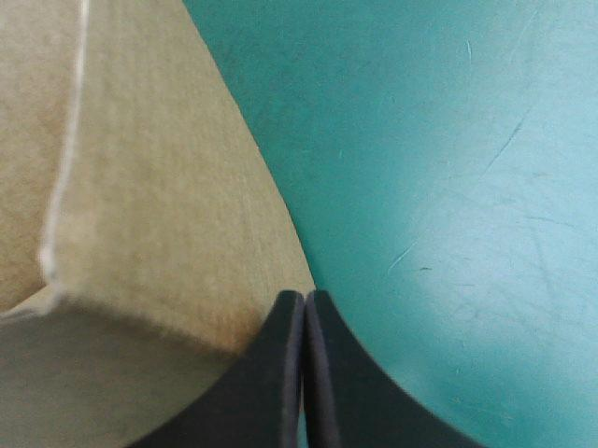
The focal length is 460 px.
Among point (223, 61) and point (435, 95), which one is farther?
point (223, 61)

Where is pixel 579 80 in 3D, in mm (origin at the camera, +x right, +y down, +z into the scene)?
(133, -58, 221)

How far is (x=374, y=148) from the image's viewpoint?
253 mm

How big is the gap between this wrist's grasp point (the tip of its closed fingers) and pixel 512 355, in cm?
12.5

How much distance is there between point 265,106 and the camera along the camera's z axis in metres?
0.290

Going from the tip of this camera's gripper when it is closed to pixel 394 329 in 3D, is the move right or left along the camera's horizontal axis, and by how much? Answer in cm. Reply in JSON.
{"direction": "right", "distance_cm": 4.5}

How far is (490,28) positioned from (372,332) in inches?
6.70

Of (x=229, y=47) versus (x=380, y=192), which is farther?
(x=229, y=47)

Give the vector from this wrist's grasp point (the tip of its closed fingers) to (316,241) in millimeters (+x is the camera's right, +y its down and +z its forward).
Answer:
(9, -11, 129)

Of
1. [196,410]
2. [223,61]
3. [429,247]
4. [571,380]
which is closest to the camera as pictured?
[196,410]

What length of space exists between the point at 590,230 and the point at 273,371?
0.590 ft

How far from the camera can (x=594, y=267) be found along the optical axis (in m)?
0.198

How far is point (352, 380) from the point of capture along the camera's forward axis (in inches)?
3.08

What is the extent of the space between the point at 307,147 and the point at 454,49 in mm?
95

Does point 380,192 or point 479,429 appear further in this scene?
point 380,192

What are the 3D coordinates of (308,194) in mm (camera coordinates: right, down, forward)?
(6, -4, 261)

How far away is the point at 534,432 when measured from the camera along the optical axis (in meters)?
0.190

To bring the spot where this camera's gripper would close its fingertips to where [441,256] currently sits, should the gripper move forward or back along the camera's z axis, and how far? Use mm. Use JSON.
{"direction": "forward", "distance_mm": 101}

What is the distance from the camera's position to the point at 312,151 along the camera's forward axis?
268 mm

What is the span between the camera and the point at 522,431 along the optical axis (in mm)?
192

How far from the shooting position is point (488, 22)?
24.8cm

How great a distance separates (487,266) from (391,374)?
67 mm

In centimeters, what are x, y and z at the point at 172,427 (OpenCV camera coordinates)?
(-1.7, 3.0, 6.3)

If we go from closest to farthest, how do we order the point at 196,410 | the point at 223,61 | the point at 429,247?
the point at 196,410 < the point at 429,247 < the point at 223,61

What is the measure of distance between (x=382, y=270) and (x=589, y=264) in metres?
0.089

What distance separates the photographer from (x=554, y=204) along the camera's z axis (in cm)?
21.0

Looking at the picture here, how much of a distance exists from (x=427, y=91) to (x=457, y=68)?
1.9 cm
